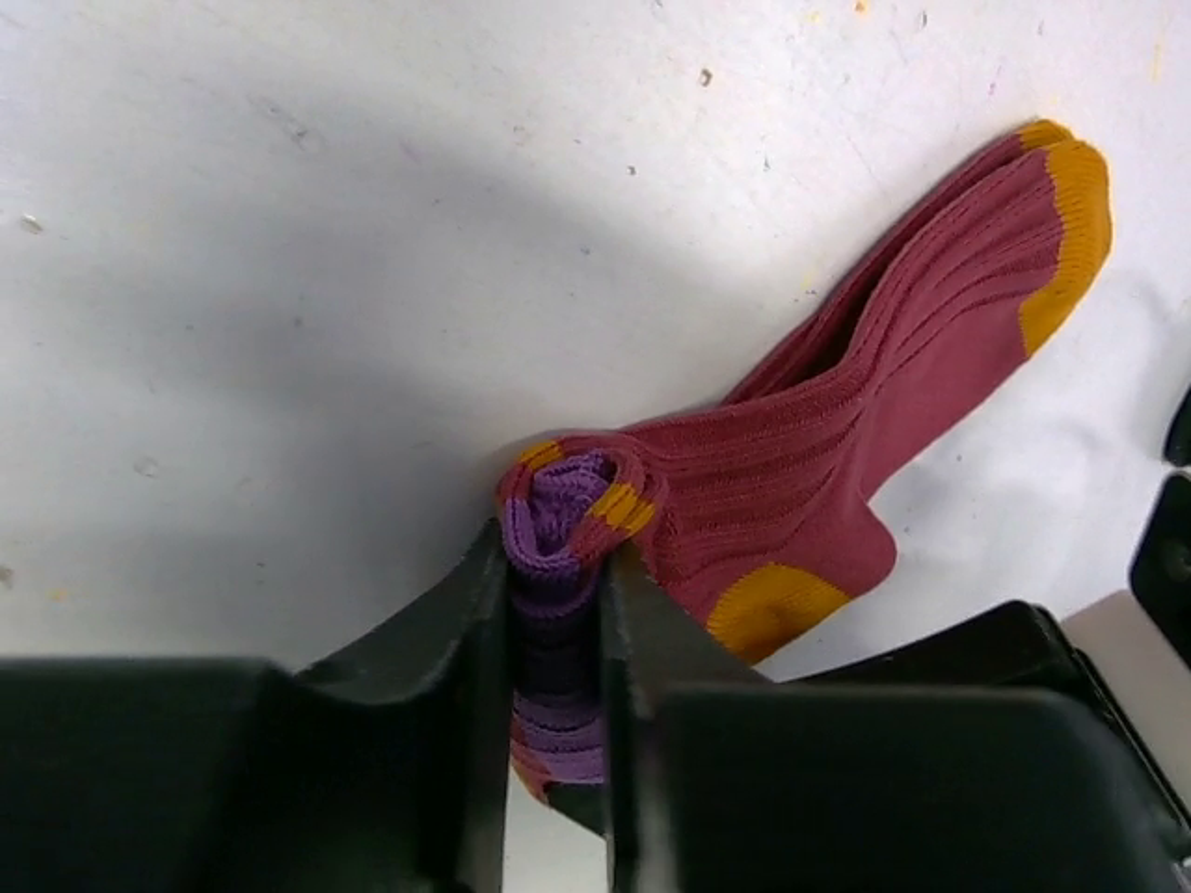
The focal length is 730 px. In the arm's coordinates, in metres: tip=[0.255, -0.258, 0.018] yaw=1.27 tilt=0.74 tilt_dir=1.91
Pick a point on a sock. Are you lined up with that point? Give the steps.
Sock: at (741, 497)
Where the gripper would land if lowered straight down: (535, 514)
Error right in the image ≈ 0.050 m
Error up in the image ≈ -0.007 m (as if seen from straight overhead; perspective puts the point's pixel above the landing spot)
Image right, in the arm's axes = (cos(yaw), sin(yaw)) = (cos(1.27), sin(1.27)) = (0.296, 0.955)
Image up, in the arm's axes = (-sin(yaw), cos(yaw)) = (-0.955, 0.296)
Move = error right × image right + error up × image up = 0.050 × (0.296, 0.955) + (-0.007) × (-0.955, 0.296) = (0.021, 0.046) m
Target = tip + move = (0.255, -0.258) + (0.021, 0.046) = (0.276, -0.212) m
Distance to move = √(0.021² + 0.046²) = 0.051 m
Lined up (within 0.02 m)? 0.051 ≥ 0.02, so no
